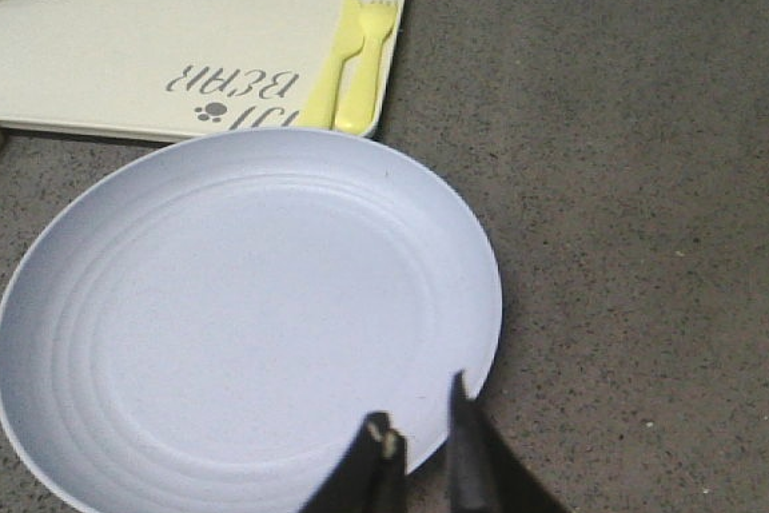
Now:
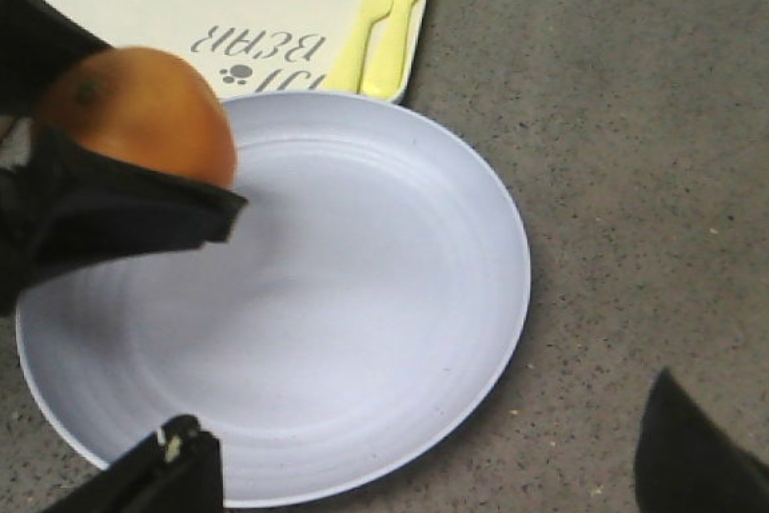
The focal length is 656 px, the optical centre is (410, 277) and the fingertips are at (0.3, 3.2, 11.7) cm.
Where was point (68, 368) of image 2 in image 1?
[45, 409]
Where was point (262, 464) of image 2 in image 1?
[240, 498]
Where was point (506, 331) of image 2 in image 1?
[479, 359]
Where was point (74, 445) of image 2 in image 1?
[49, 486]
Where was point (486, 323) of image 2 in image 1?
[459, 350]
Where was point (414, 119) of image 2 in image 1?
[386, 152]
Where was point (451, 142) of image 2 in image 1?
[423, 174]
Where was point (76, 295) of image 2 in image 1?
[52, 336]
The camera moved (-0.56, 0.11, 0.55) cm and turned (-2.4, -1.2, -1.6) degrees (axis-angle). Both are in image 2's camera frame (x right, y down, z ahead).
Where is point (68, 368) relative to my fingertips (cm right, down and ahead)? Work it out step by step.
Match in image 1: (45, 409)
Lens distortion: small
Corrected for the turn = (45, 409) rotated by (2.4, 1.2, 1.6) degrees = (62, 369)
Shift in x = 62 − 68 = -6 px, too small to triangulate
Depth by eye ≈ 28.2 cm
Right of the camera = (x − centre x) × depth ÷ focal length = (68 − 410) × 28.2 ÷ 656 = -14.7 cm
Down from the camera = (y − centre y) × depth ÷ focal length = (368 − 277) × 28.2 ÷ 656 = 3.9 cm
From the fingertips = (right, down, depth) − fingertips = (-14.7, 3.9, 28.2) − (0.3, 3.2, 11.7) = (-15.0, 0.7, 16.5) cm
Is that point where the fingertips would close? no
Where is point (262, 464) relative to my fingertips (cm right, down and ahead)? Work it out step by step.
Match in image 1: (240, 498)
Lens distortion: small, but there's too little parallax to triangulate reliably
Depth by eye ≈ 26.7 cm
Right of the camera = (x − centre x) × depth ÷ focal length = (262 − 410) × 26.7 ÷ 656 = -6.0 cm
Down from the camera = (y − centre y) × depth ÷ focal length = (464 − 277) × 26.7 ÷ 656 = 7.6 cm
From the fingertips = (right, down, depth) − fingertips = (-6.0, 7.6, 26.7) − (0.3, 3.2, 11.7) = (-6.3, 4.4, 15.0) cm
Is that point where the fingertips would close? no
